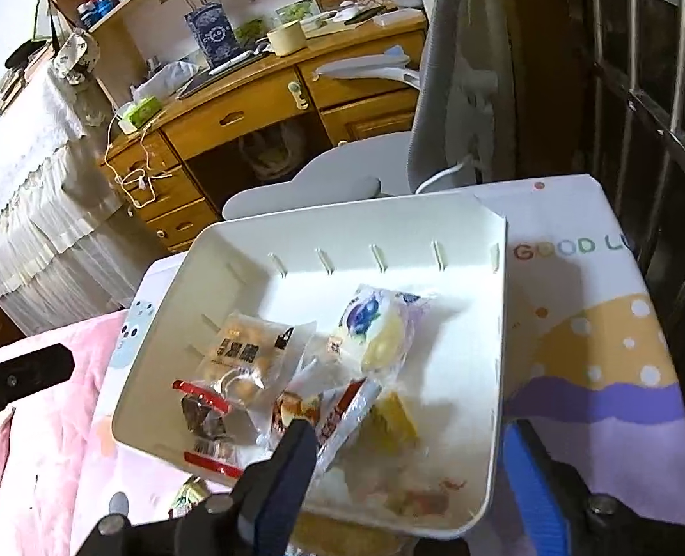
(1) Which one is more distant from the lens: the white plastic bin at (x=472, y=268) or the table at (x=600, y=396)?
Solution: the white plastic bin
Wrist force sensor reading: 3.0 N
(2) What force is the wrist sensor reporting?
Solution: 3.0 N
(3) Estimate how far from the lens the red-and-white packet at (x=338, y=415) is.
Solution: 249 millimeters
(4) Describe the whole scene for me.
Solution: A white plastic bin holding several wrapped snacks sits on a table with a colourful printed cover, with dark gripper parts showing at the bottom of the view. Behind it are a grey chair and a wooden desk with drawers and assorted items on top. Pink fabric and a white frilly cover can be seen on the left.
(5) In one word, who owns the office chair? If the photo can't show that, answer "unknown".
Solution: Unknown
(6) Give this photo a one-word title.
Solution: Snacks
